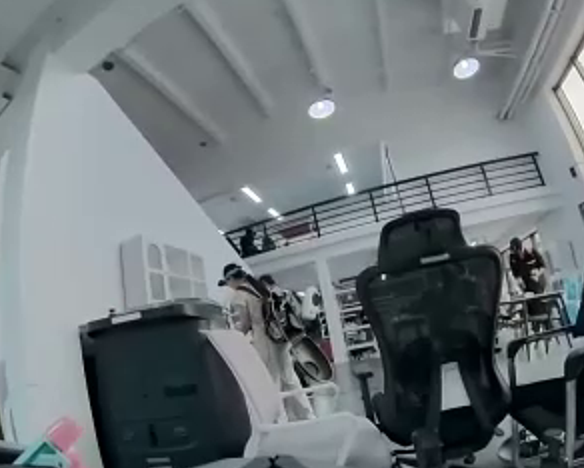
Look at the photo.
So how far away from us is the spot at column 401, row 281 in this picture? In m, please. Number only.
0.95
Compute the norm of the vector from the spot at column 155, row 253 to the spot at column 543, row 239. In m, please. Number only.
6.25
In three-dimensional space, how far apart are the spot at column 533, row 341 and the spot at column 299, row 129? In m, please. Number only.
5.88
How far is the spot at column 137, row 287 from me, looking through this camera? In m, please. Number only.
2.31
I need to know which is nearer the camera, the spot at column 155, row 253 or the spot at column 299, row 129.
spot at column 155, row 253
